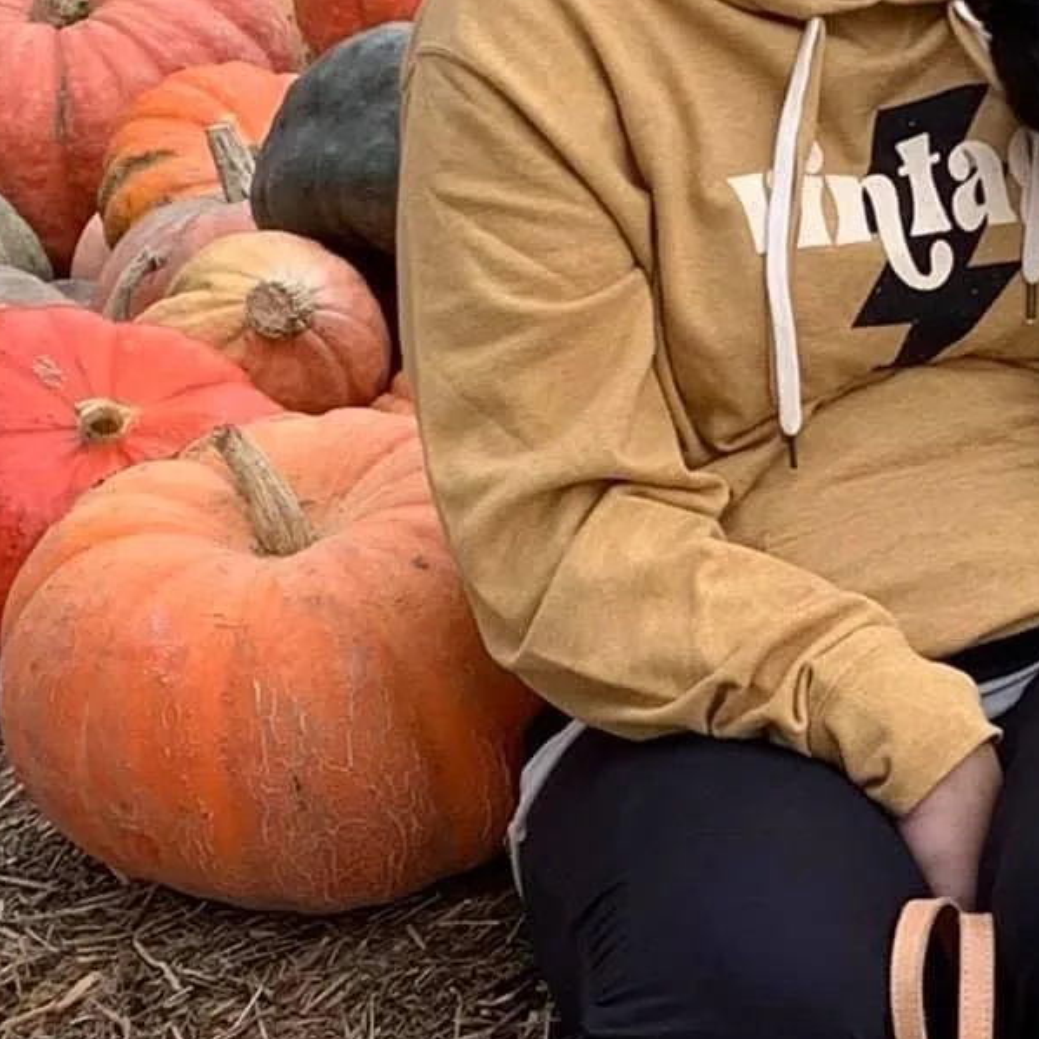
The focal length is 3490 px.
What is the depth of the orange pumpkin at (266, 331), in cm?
352.7
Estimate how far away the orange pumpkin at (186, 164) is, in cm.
420.3
